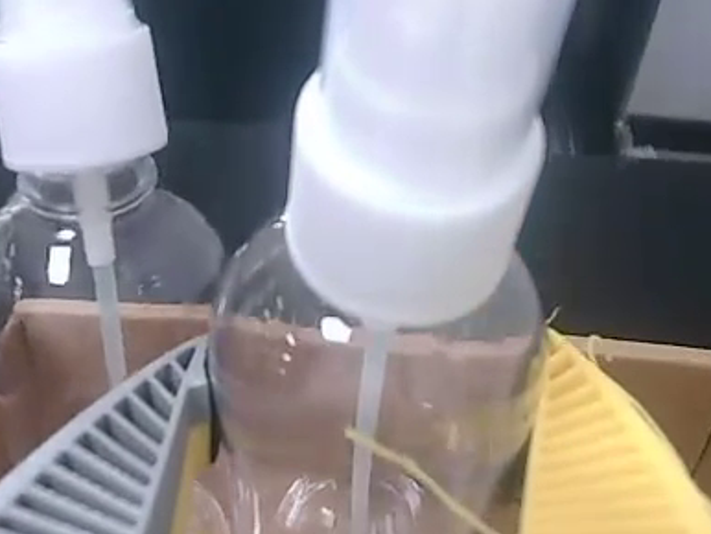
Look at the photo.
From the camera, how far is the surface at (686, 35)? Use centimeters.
149.1 centimeters.
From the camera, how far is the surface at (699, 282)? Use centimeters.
29.5 centimeters.
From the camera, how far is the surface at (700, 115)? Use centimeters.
157.1 centimeters.
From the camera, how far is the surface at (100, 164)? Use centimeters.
11.2 centimeters.
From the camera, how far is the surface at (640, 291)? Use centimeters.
28.9 centimeters.
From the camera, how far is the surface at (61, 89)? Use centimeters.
10.7 centimeters.
